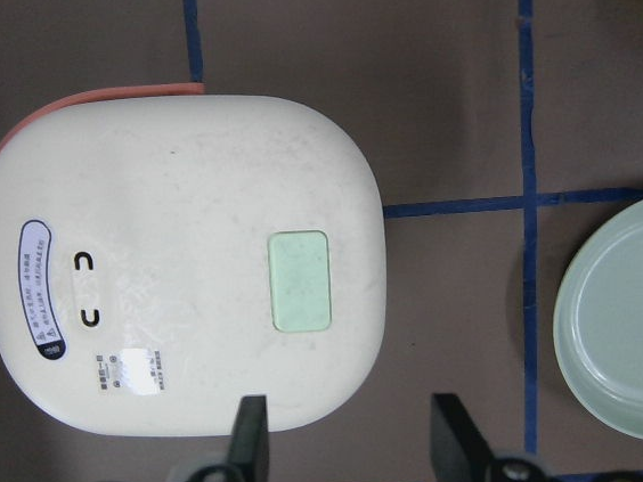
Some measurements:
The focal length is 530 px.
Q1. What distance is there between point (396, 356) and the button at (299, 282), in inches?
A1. 8.9 in

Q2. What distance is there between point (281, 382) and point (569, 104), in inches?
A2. 11.8 in

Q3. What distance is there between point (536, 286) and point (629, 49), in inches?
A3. 7.3 in

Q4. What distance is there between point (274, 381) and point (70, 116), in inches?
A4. 5.7 in

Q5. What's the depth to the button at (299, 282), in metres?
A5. 0.227 m

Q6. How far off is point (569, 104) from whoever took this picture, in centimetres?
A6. 38.9 cm

